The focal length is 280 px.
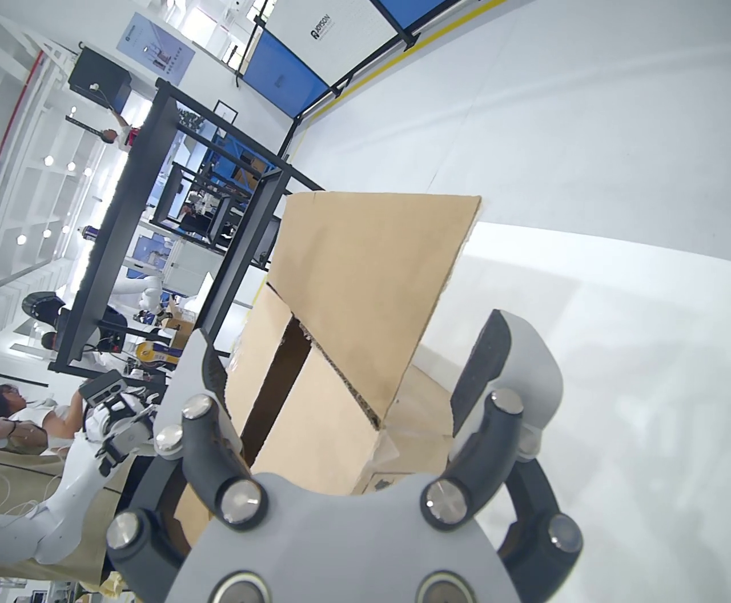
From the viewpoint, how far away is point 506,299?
0.924 ft

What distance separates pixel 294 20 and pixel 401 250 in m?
3.65

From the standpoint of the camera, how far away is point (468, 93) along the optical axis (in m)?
1.47

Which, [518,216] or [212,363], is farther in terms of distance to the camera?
[518,216]

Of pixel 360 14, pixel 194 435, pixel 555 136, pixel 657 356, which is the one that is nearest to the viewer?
pixel 194 435

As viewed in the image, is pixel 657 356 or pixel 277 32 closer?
pixel 657 356

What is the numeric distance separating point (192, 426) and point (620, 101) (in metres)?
1.43

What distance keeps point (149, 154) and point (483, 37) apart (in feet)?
6.51

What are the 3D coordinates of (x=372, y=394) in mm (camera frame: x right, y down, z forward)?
(8, 47, 146)

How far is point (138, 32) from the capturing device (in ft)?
7.78

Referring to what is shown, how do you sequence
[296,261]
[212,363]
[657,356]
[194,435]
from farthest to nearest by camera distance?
[296,261]
[657,356]
[212,363]
[194,435]

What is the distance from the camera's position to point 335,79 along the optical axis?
3.04 m

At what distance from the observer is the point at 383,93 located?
2.32 meters

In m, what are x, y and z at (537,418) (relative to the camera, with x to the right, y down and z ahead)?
(0.050, 0.031, 0.075)

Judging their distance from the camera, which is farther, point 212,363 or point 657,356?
point 657,356

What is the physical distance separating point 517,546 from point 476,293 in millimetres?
275

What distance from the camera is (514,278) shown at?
281mm

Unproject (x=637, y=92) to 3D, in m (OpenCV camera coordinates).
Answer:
(0.941, -0.718, 0.809)

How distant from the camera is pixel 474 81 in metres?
1.46

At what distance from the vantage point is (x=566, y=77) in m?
1.04

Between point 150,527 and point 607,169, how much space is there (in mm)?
1248

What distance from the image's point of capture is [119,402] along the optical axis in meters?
0.50

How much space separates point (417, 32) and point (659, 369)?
308.7cm
